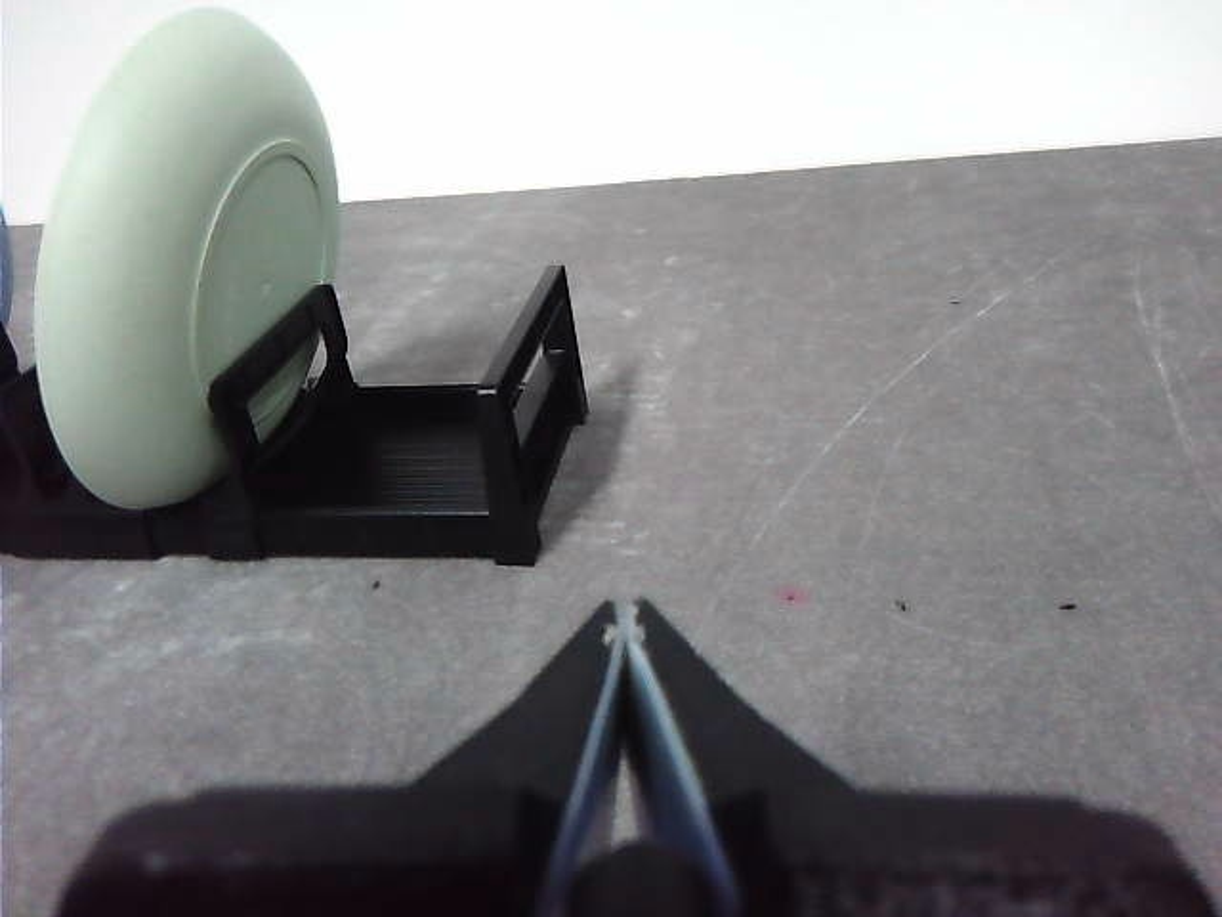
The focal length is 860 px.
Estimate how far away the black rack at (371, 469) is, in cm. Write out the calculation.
Actual size ≈ 11.0 cm
Opposite edges: (294, 306), (294, 554)
Size in the image = 554 - 306 = 248 px
Depth = focal length * actual size / size in the image = 860 * 11.0 / 248 = 38.1 cm
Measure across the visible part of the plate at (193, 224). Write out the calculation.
Actual size ≈ 16.9 cm
Opposite edges: (63, 455), (286, 56)
Size in the image = sqrt((286 - 63)^2 + (455 - 56)^2) = 457 px
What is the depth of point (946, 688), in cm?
26.6
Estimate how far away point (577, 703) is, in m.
0.09
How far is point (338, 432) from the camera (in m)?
0.43
